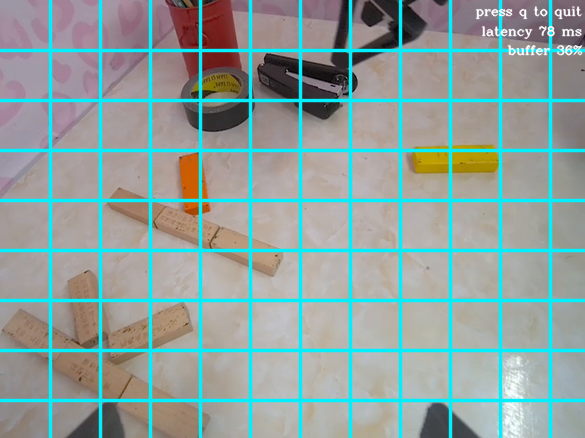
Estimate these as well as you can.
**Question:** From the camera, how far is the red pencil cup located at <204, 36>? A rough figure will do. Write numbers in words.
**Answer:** Forty-nine centimetres.

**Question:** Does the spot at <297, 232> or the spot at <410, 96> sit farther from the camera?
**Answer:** The spot at <410, 96>.

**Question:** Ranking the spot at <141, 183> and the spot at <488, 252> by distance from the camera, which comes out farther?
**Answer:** The spot at <141, 183>.

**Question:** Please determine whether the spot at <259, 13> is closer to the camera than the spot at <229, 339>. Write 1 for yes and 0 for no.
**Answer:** 0

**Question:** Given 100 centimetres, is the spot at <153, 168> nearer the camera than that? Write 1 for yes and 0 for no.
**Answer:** 1

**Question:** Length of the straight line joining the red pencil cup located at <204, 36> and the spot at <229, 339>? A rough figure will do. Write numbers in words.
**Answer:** Thirty-nine centimetres.

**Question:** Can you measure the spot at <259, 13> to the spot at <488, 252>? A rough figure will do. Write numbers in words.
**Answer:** Fifty-nine centimetres.

